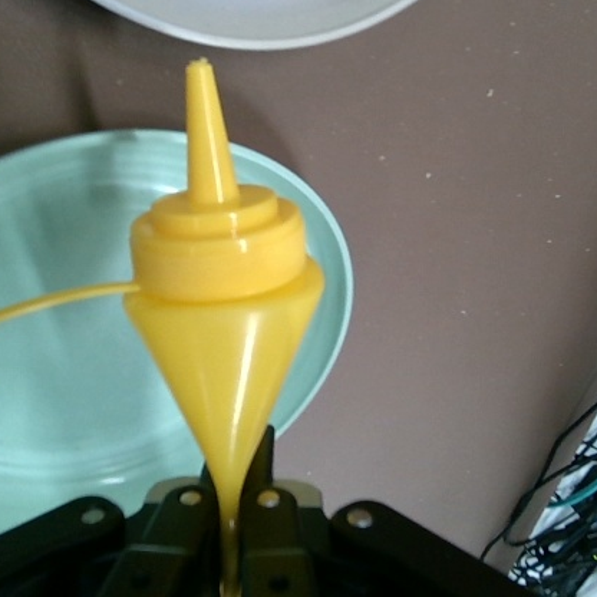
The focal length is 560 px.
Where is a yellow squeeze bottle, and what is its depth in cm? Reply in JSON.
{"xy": [227, 277], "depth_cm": 11.0}
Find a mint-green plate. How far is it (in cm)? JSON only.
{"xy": [45, 409], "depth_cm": 23.6}
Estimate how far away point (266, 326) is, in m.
0.11
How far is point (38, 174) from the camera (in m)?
0.17
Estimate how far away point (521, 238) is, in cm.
34.4
